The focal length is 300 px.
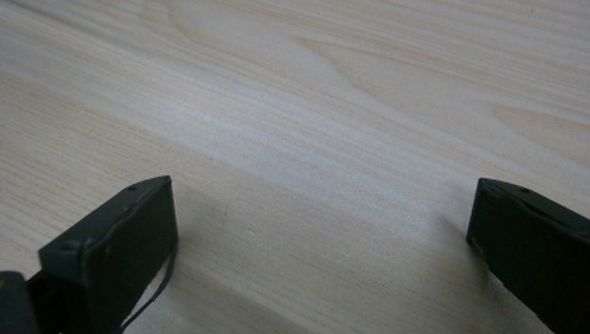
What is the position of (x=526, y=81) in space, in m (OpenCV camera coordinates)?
(0.099, -0.036, 0.128)

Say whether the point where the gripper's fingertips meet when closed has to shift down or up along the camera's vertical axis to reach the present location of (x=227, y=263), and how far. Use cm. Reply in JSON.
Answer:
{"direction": "down", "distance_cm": 2.4}

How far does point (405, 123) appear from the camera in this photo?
0.118m

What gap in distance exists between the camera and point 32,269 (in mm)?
91

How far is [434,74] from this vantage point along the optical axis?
0.129 meters

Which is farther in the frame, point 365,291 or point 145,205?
point 365,291

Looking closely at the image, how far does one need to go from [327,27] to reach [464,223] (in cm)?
10.3

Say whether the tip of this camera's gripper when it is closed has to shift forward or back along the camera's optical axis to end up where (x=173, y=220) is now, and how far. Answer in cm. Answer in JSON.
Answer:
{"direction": "back", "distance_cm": 3.1}

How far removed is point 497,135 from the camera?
0.116 meters

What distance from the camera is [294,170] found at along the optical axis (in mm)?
109

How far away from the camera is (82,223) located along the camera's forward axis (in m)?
0.058

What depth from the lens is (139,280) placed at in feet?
0.221

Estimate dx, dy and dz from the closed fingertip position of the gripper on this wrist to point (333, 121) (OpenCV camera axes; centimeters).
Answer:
(0.6, -2.4, 0.6)

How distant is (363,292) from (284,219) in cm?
3.3

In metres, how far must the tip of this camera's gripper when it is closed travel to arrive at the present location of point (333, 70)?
0.052

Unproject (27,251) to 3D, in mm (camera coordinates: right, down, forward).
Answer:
(-85, 27, 95)

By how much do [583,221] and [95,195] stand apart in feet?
0.441

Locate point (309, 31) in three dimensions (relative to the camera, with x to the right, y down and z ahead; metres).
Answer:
(0.007, -0.064, 0.142)

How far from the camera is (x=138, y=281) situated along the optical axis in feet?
0.218

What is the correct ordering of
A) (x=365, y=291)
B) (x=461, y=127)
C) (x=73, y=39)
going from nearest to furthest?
(x=365, y=291) → (x=461, y=127) → (x=73, y=39)

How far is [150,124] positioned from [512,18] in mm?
174

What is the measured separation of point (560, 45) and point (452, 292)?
0.128m

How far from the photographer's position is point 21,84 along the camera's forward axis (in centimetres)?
12.6

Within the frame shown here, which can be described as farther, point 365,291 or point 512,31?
point 512,31

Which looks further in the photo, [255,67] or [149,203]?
[255,67]

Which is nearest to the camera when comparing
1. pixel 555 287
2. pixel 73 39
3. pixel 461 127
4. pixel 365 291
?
pixel 555 287

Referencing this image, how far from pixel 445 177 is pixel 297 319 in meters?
0.070
